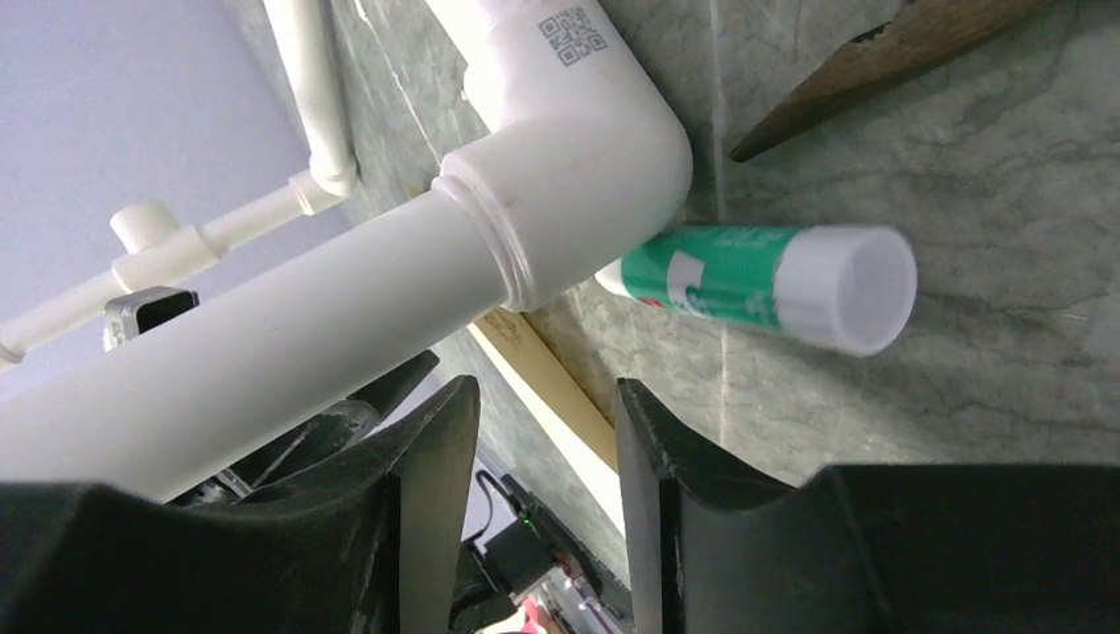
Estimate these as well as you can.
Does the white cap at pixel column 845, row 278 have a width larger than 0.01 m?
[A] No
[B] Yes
[B] Yes
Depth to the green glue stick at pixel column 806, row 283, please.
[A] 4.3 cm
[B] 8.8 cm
[B] 8.8 cm
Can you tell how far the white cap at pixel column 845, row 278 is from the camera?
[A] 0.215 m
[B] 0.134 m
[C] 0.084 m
[C] 0.084 m
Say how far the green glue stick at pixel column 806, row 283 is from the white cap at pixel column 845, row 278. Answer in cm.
0.6 cm
